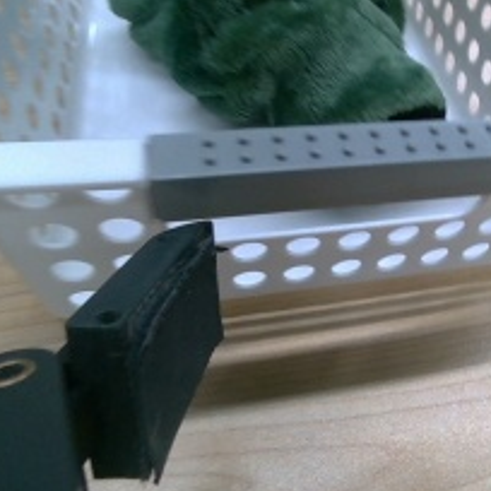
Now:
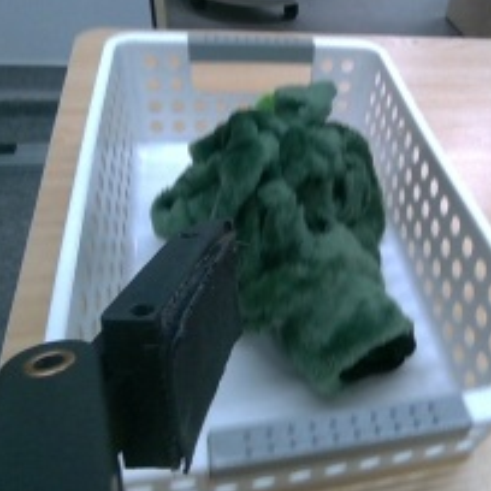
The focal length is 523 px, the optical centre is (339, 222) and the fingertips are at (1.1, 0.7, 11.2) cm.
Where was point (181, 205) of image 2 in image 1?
out of view
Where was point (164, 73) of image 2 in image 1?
out of view
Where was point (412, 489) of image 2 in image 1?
[444, 304]
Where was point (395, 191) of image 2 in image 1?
out of view
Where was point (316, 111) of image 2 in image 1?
out of view
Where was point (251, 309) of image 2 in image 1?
[229, 62]
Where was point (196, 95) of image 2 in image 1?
out of view
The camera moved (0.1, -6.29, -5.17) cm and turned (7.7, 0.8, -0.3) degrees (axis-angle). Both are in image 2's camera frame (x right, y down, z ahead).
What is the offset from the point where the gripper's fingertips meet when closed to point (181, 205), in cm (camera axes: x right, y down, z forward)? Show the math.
Same point in image 1: out of view, so can't triangulate
Estimated depth ≈ 25.9 cm
Right of the camera = (x - centre x) × depth / focal length = (181 - 339) × 25.9 / 523 = -7.8 cm
Down from the camera = (y - centre y) × depth / focal length = (205 - 222) × 25.9 / 523 = -0.8 cm
Offset = (right, down, depth) - fingertips = (-7.8, -0.8, 25.9) - (1.1, 0.7, 11.2) = (-8.9, -1.5, 14.7) cm
Between the fingers? no
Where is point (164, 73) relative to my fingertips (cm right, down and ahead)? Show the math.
Same point in image 1: out of view, so can't triangulate
Estimated depth ≈ 32.5 cm
Right of the camera = (x - centre x) × depth / focal length = (164 - 339) × 32.5 / 523 = -10.9 cm
Down from the camera = (y - centre y) × depth / focal length = (73 - 222) × 32.5 / 523 = -9.3 cm
Offset = (right, down, depth) - fingertips = (-10.9, -9.3, 32.5) - (1.1, 0.7, 11.2) = (-12.0, -10.0, 21.3) cm
Between the fingers? no
